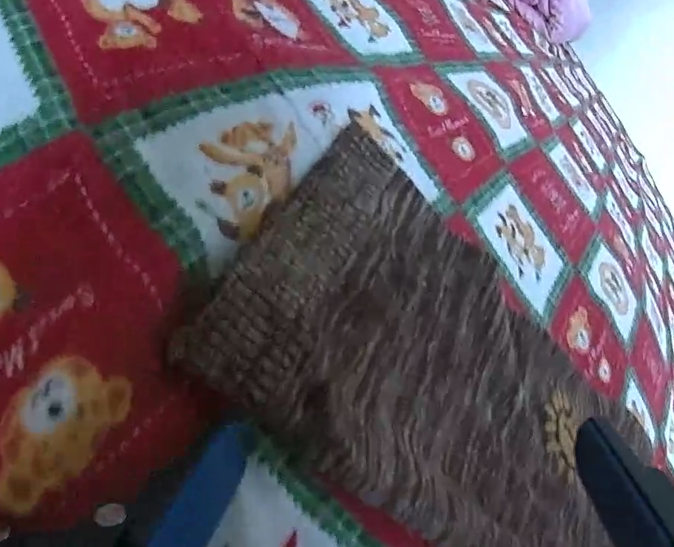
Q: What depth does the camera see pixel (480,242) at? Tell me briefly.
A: From the lens, pixel (480,242) is about 24 cm away.
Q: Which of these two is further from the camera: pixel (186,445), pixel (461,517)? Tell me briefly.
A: Comparing how far pixel (186,445) and pixel (461,517) are from the camera, the farther is pixel (461,517).
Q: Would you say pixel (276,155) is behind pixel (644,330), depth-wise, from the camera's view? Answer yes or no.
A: no
